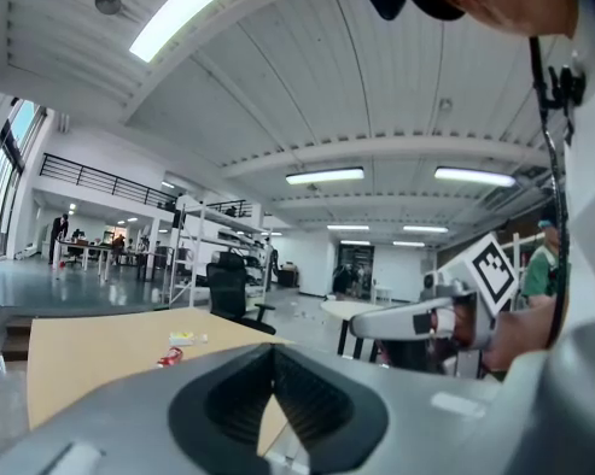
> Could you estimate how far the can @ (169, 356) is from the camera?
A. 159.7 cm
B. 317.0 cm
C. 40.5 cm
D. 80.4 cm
C
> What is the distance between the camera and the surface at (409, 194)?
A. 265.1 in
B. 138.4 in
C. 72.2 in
B
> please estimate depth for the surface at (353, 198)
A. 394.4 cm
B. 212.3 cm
A
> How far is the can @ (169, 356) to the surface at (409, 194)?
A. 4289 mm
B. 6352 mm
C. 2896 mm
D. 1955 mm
A
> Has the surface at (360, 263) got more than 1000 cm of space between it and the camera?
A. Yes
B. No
B
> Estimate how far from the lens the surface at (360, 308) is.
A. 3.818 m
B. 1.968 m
B
